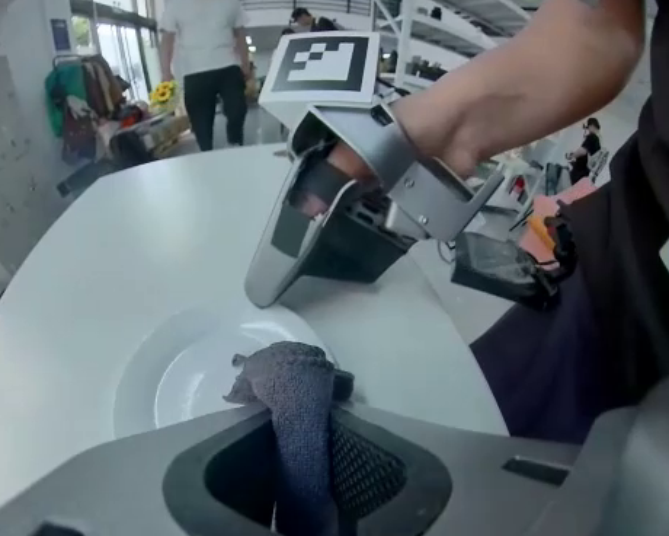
Camera distance of the point at 146,137?
(A) 3402 millimetres
(B) 1665 millimetres
(B) 1665 millimetres
Depth of the point at 89,331 from the viewer?
(A) 122 millimetres
(B) 223 millimetres
(A) 122 millimetres
Estimate the distance between the camera and the point at 210,408.
(A) 115 millimetres
(B) 55 millimetres
(A) 115 millimetres
What's the as-the-crow-flies distance from the point at 210,408 to the point at 89,331?
(A) 149 millimetres
(B) 263 millimetres
(C) 465 millimetres
(A) 149 millimetres
